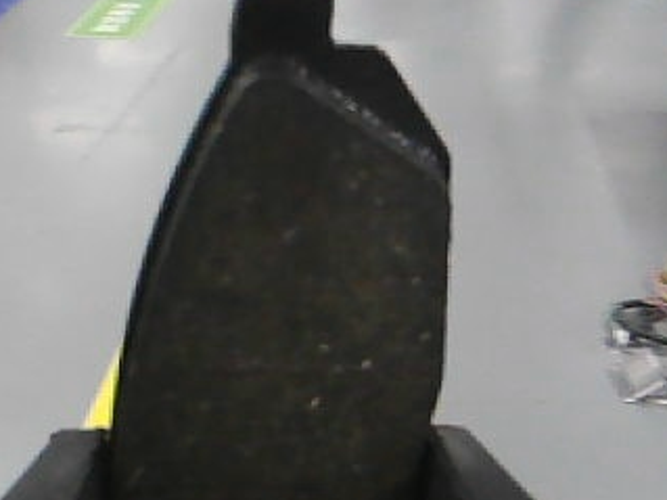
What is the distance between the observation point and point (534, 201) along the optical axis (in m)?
2.69

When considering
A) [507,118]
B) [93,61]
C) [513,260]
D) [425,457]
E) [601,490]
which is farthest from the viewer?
[93,61]

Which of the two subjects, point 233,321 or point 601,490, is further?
point 601,490

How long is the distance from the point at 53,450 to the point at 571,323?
2147 mm

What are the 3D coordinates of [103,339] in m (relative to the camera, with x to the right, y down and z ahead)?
(-0.459, 0.180, 2.030)

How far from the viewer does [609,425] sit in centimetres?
187.9

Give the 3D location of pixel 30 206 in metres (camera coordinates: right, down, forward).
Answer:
(-0.760, -0.110, 2.540)

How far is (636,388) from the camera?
197.5cm

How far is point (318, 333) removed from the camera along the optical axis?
114 millimetres

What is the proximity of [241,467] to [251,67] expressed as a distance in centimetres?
4.4

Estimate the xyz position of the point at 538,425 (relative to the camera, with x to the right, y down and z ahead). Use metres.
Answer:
(0.362, 0.313, 1.870)

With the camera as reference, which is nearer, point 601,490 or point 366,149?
point 366,149

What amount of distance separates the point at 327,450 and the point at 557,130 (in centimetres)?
310.6

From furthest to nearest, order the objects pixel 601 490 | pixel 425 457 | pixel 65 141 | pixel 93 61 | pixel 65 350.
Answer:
pixel 93 61 → pixel 65 141 → pixel 65 350 → pixel 601 490 → pixel 425 457

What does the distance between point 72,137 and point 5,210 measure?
18.96 inches

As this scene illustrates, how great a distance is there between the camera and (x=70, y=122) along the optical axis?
304.3cm

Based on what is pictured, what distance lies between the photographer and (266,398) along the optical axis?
0.11 metres

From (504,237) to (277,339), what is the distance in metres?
2.44

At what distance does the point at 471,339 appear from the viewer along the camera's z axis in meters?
2.11

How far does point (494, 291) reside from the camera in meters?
2.28

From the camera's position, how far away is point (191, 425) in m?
0.11

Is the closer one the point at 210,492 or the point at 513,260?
the point at 210,492
